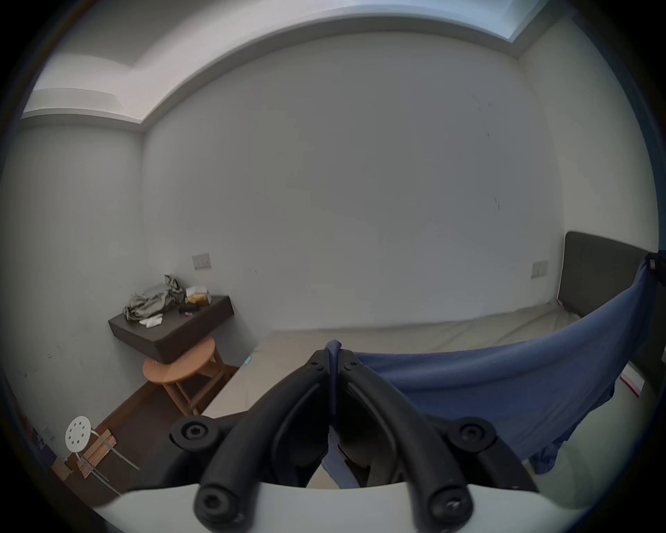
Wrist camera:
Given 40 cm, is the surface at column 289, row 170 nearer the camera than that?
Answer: No.
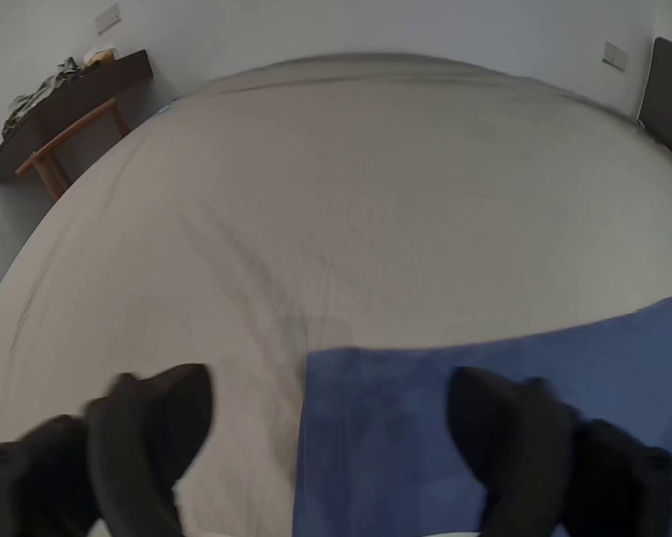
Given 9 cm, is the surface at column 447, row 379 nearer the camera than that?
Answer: No.
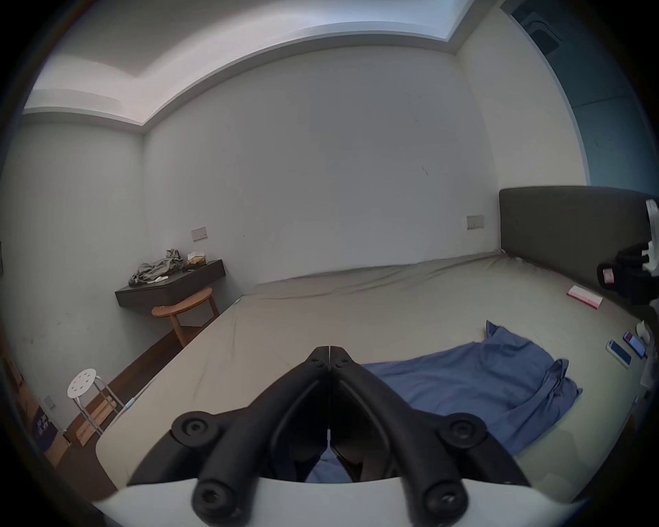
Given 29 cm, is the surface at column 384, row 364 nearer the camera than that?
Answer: No.
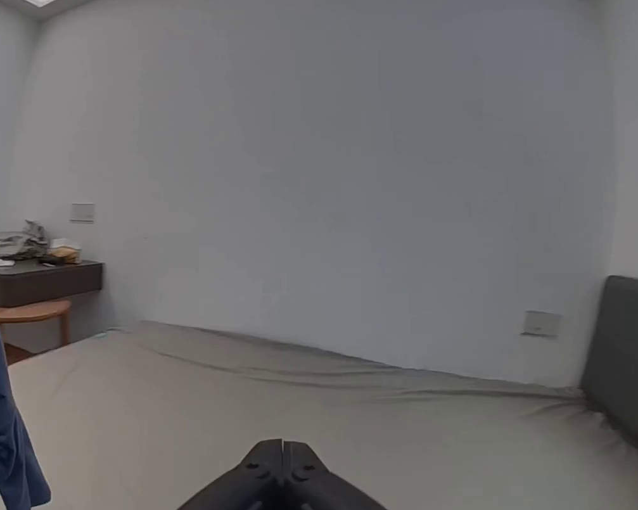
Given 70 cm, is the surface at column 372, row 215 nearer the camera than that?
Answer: No.
